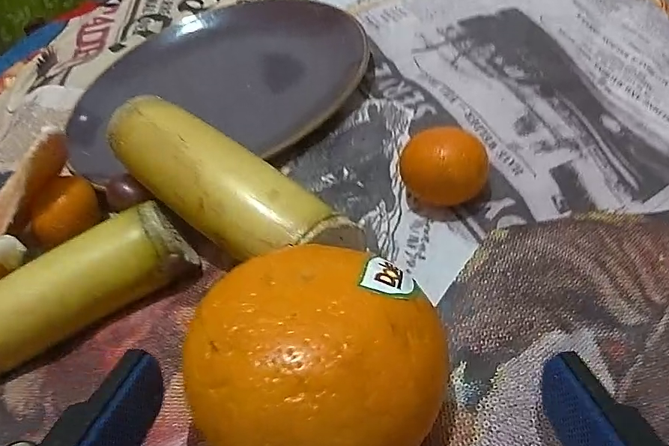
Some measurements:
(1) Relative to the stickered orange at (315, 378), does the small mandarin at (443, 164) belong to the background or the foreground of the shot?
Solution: The background
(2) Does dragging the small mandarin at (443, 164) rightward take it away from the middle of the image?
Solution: Yes
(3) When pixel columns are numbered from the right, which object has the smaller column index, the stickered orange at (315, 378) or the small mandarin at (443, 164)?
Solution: The small mandarin
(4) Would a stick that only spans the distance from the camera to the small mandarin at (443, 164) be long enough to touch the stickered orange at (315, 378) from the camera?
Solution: Yes
